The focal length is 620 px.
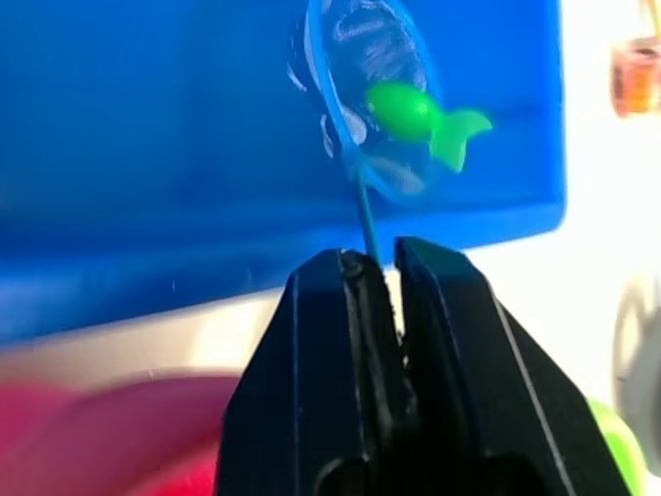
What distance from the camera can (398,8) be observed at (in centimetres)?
19.0

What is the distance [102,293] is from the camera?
84 millimetres

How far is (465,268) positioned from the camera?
0.078m

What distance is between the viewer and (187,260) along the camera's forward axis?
0.095 m

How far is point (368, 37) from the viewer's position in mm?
182

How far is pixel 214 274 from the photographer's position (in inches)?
3.90

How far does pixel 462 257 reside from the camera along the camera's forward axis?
8.1 cm

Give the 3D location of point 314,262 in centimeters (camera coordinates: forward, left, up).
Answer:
(8.2, 0.2, -0.2)

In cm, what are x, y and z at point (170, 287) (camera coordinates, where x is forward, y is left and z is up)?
(9.3, 2.4, -0.6)

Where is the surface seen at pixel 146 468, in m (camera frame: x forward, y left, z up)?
(0.074, 0.022, -0.026)

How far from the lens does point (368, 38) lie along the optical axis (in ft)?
0.595

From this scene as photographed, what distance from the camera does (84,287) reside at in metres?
0.082

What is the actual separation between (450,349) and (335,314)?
0.53 inches

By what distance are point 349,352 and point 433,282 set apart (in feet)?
0.048
